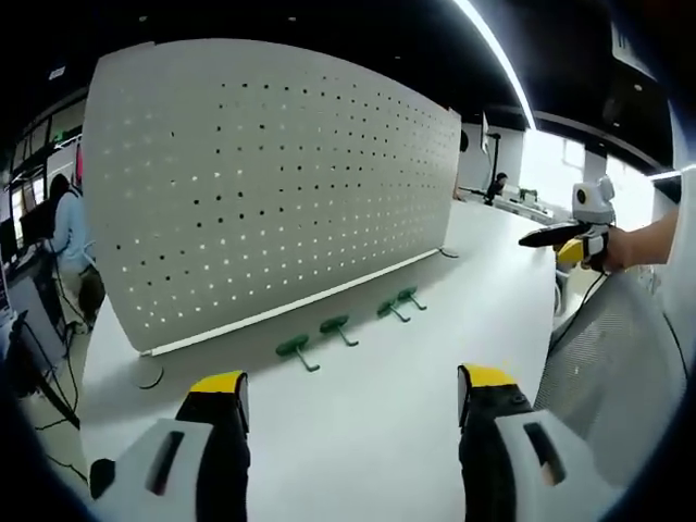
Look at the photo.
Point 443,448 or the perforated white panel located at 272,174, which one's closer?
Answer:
Point 443,448, I think.
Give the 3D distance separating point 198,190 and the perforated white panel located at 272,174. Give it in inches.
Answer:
approx 3.5 inches
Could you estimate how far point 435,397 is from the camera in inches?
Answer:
8.3 inches.
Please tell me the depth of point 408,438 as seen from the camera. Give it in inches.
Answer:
I'd estimate 6.6 inches.
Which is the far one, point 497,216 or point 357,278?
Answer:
point 497,216
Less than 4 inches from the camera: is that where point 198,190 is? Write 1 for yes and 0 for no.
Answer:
0
